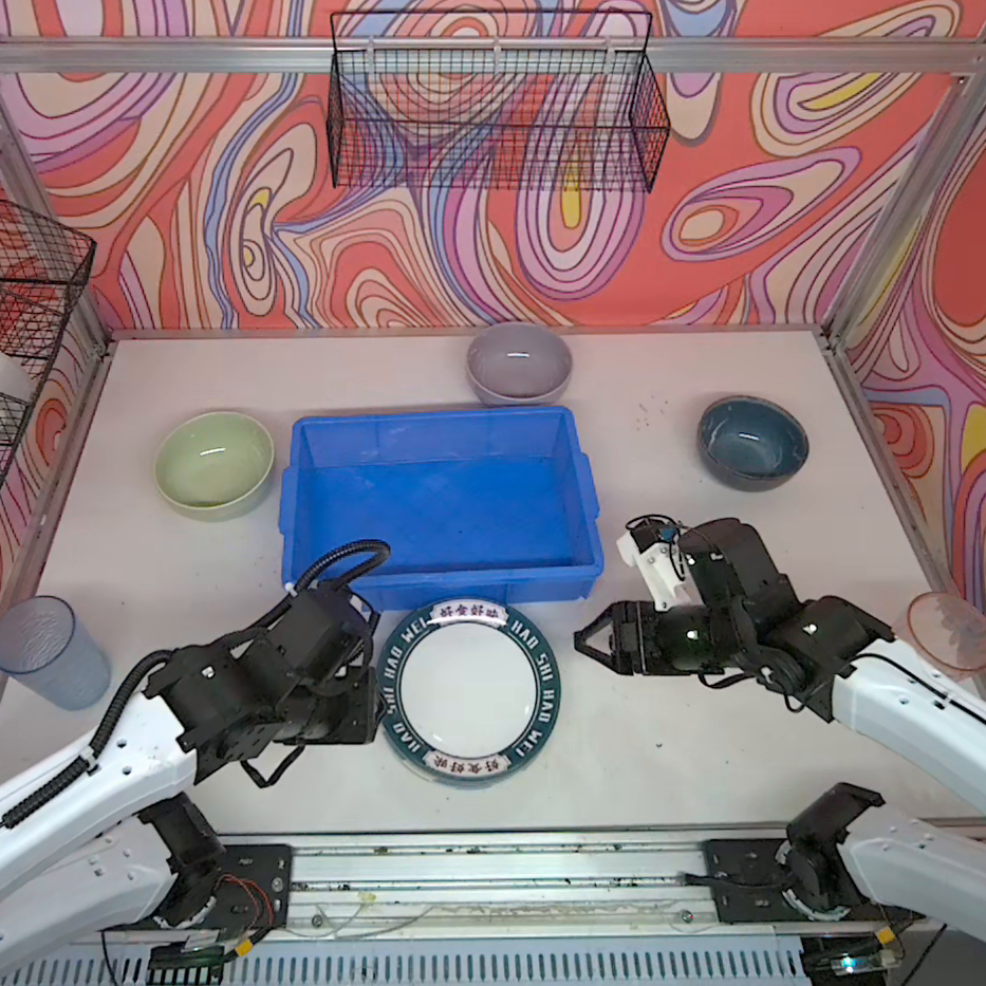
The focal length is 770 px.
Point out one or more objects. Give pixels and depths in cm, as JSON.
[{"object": "green bowl", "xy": [209, 465], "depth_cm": 105.3}, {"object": "grey purple bowl", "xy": [519, 361], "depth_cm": 115.7}, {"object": "clear blue plastic cup", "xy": [70, 663], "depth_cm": 75.6}, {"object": "dark blue bowl", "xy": [750, 444], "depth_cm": 109.0}]
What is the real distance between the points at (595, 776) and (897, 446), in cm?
69.0
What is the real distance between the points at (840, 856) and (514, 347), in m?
0.734
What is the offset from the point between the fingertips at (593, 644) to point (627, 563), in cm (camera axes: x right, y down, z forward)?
2.7, -9.0, -3.2
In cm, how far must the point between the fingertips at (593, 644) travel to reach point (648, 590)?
10.8
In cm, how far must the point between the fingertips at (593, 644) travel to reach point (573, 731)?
11.6
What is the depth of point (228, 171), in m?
1.070
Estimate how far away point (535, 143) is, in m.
1.048
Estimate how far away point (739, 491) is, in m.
1.043
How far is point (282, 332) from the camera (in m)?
1.269
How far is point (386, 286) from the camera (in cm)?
122.5
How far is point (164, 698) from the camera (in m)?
0.537
